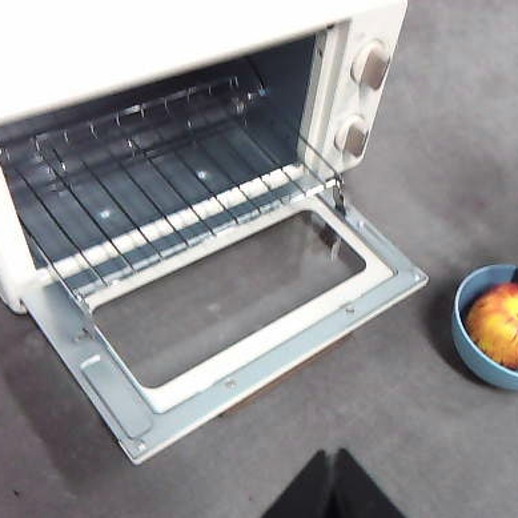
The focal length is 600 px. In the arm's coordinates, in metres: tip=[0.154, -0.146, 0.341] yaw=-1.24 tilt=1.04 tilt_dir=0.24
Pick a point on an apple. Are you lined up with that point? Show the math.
Apple: pixel (512, 322)
Spot straight below the gripper: below the image
Error right in the image ≈ 0.188 m
Error up in the image ≈ 0.260 m
Image right, in the arm's axes = (cos(yaw), sin(yaw)) = (cos(-1.24), sin(-1.24)) = (0.325, -0.946)
Image up, in the arm's axes = (-sin(yaw), cos(yaw)) = (0.946, 0.325)
Move = error right · image right + error up · image up = 0.188 · (0.325, -0.946) + 0.260 · (0.946, 0.325) = (0.307, -0.093) m
Goal = tip + move = (0.154, -0.146) + (0.307, -0.093) = (0.461, -0.239) m
Distance to move = √(0.307² + (-0.093)²) = 0.321 m
Lined up (within 0.02 m)? 0.321 ≥ 0.02, so no
